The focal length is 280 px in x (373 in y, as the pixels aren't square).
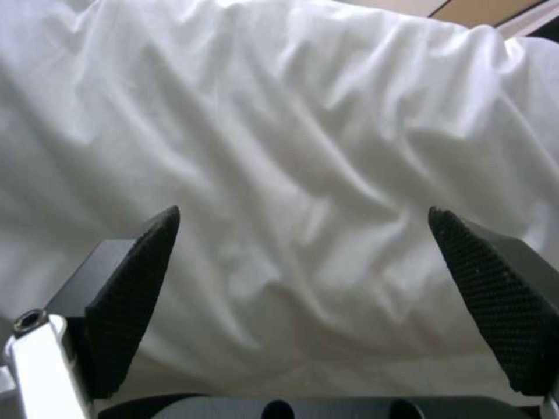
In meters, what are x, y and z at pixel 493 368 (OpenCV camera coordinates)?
(0.196, 0.111, 0.257)

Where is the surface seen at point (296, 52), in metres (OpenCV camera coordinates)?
(0.012, -0.090, 0.218)

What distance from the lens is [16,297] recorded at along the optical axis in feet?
0.579

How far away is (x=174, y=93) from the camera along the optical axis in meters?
0.192

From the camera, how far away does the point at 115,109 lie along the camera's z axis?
0.179m

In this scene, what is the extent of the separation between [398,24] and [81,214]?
0.262 metres

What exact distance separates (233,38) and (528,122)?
24.1cm

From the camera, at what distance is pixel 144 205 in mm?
186

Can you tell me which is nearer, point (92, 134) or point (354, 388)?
point (92, 134)

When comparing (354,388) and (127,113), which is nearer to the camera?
(127,113)

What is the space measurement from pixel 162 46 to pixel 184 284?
124mm

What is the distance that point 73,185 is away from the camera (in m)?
0.173

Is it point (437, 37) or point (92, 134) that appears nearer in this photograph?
point (92, 134)

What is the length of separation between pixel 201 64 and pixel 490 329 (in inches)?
7.68

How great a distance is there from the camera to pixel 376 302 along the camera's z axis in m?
0.219

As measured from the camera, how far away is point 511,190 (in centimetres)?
22.4

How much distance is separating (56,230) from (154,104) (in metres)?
0.084

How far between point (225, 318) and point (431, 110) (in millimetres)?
200

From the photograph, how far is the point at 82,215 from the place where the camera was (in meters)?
0.176

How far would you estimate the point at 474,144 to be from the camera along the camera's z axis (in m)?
0.221

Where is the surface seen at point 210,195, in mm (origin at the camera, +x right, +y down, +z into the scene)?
(-49, -7, 198)
